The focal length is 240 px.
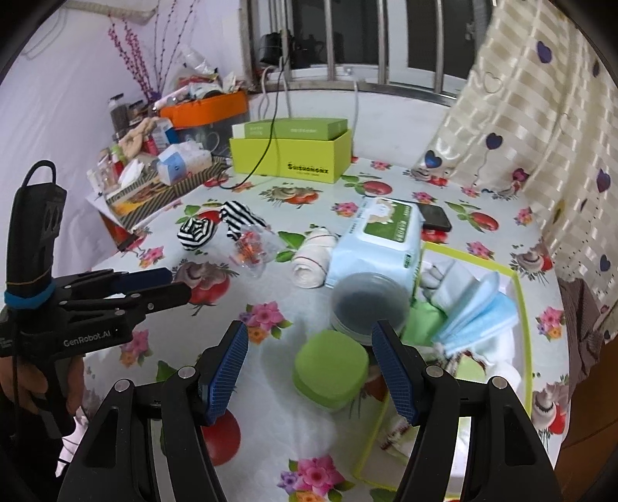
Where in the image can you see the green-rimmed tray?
(519,294)

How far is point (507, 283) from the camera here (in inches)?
9.76

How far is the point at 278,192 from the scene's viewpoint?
1.514 feet

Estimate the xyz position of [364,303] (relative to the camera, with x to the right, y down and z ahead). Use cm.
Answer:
(4.8, 3.5, 19.8)

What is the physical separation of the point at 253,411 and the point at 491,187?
0.649 m

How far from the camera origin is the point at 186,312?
0.259 m

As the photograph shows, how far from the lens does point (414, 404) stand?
63 mm

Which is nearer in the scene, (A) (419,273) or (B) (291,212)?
(A) (419,273)

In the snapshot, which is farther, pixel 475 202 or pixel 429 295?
pixel 475 202

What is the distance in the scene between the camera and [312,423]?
0.170 meters

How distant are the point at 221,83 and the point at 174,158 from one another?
1.099 feet

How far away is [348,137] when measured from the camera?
506 mm

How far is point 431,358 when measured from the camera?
16.9cm

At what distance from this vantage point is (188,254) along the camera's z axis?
33.9 centimetres

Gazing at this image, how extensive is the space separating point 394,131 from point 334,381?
1.891 feet

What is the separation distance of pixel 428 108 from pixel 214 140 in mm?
607

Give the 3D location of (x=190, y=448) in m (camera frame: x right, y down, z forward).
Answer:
(-0.030, 0.048, 0.041)

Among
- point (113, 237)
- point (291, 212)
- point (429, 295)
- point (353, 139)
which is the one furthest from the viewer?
point (113, 237)
